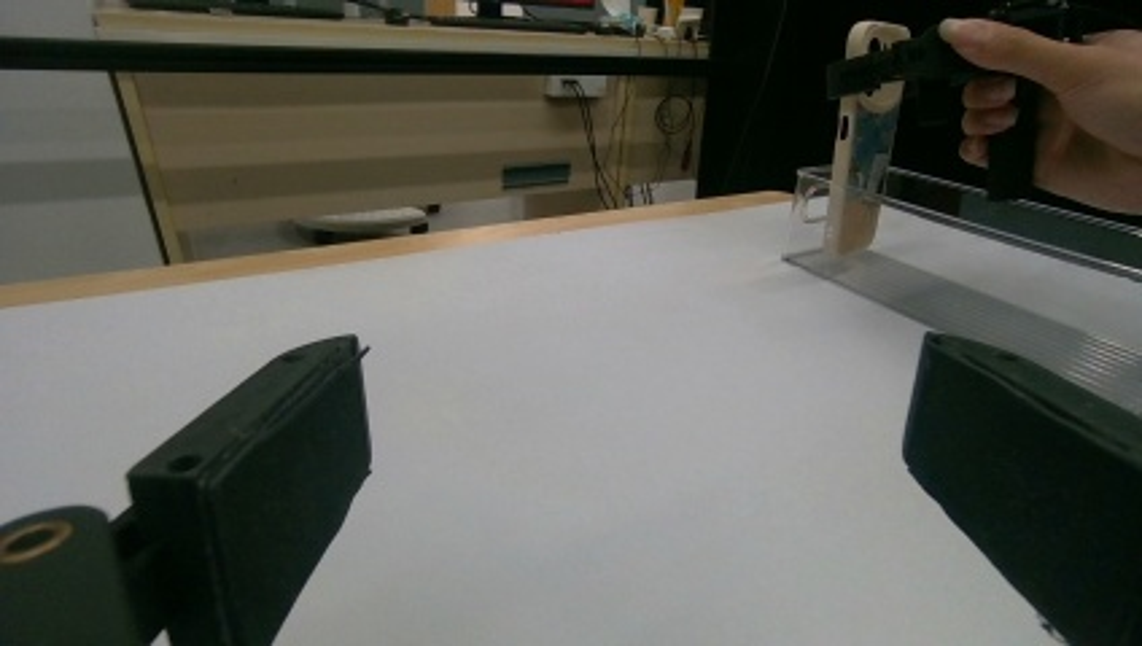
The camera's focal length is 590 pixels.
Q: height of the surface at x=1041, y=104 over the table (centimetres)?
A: 14
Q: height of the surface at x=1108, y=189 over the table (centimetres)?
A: 10
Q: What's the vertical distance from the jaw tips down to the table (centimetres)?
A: 11
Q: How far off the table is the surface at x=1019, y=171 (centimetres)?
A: 10
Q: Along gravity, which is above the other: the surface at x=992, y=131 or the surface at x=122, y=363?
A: surface at x=992, y=131
